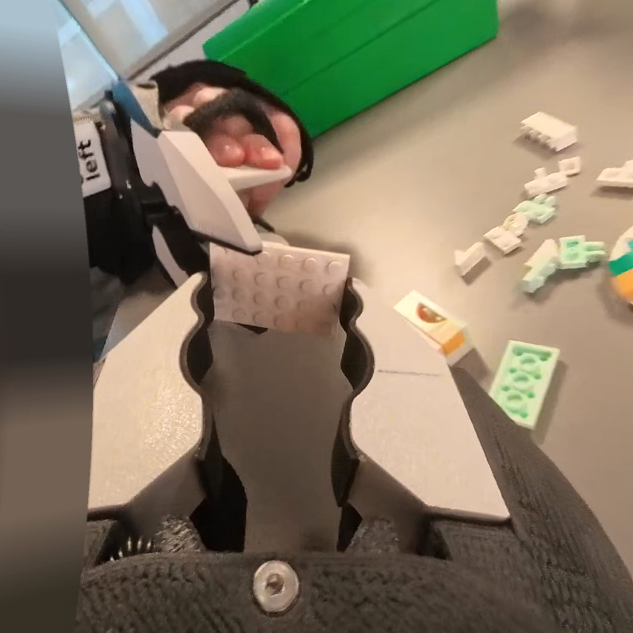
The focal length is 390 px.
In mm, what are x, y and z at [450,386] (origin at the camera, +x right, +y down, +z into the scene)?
(29, 16, 90)

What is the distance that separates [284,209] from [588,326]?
232 mm

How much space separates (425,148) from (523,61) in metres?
0.102

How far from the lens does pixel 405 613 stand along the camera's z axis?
0.049m

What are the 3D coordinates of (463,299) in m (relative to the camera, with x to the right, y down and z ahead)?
(0.067, -0.008, 0.190)

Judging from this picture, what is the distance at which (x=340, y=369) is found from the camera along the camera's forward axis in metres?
0.194

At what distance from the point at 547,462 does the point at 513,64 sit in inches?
13.11

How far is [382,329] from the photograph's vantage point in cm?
10.7

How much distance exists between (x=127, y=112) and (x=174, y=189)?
2.56 inches

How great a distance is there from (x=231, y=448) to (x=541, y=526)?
15.3 centimetres

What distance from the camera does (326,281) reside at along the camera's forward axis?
0.135 m

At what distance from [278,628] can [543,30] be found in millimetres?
417

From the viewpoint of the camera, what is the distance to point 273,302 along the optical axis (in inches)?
5.48

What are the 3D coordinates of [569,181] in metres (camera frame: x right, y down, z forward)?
(0.125, -0.067, 0.209)

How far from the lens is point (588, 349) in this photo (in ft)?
0.501

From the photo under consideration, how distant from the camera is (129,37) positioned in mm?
2338

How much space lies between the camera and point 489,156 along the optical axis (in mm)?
250

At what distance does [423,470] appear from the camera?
71mm
